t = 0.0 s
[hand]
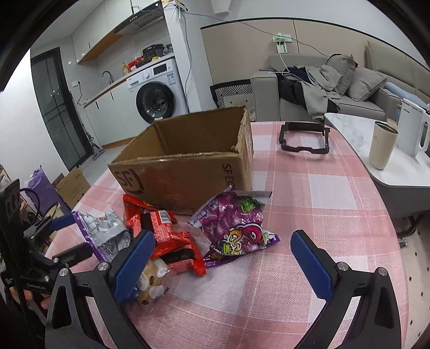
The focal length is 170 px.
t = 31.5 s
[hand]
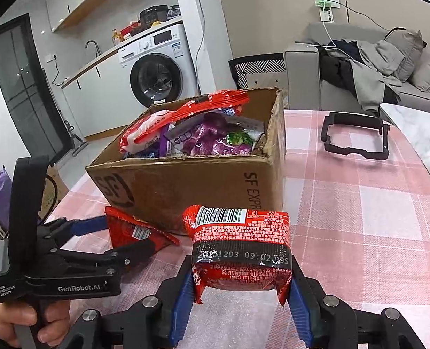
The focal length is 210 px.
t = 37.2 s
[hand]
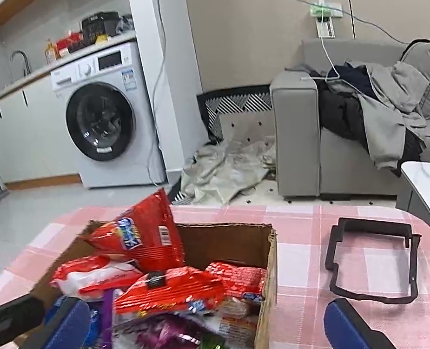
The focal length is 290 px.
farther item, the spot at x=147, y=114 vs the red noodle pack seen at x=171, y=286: the spot at x=147, y=114
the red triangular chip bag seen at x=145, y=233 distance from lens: 247mm
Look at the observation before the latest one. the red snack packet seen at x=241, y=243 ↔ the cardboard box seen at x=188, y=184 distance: 99mm
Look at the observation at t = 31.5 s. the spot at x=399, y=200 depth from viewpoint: 203mm
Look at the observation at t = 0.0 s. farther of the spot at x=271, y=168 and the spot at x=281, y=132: the spot at x=281, y=132
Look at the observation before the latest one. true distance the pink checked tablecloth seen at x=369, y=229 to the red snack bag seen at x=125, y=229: 265mm
